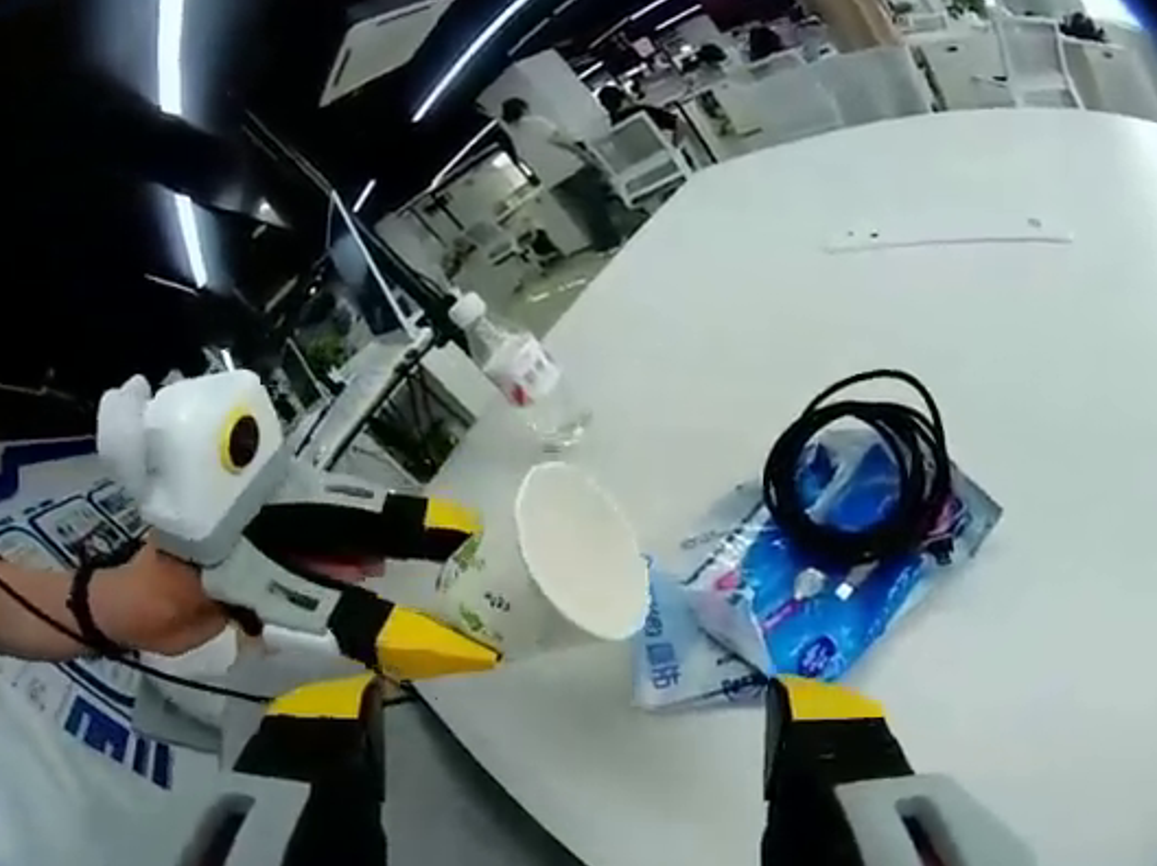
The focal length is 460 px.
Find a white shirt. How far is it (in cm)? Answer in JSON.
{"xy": [532, 134], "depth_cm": 302.2}
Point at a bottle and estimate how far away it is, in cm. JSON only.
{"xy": [508, 353], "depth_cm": 40.0}
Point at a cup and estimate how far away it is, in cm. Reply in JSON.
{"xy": [552, 578], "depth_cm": 15.3}
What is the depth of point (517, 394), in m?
0.422
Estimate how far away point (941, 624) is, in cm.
15.6
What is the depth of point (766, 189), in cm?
62.4
